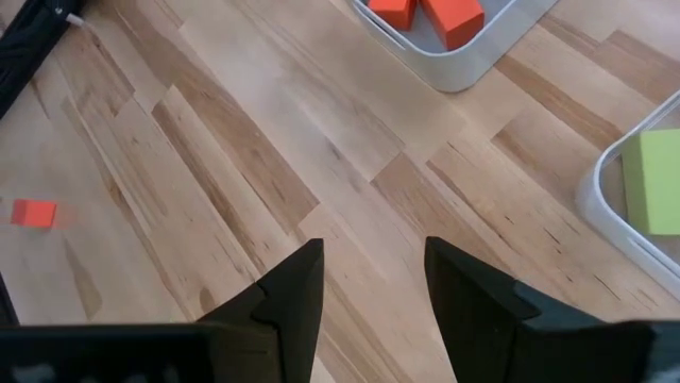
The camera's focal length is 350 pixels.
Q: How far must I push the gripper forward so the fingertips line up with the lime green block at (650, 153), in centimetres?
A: Approximately 10.0 cm.
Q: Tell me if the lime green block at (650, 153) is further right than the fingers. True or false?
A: true
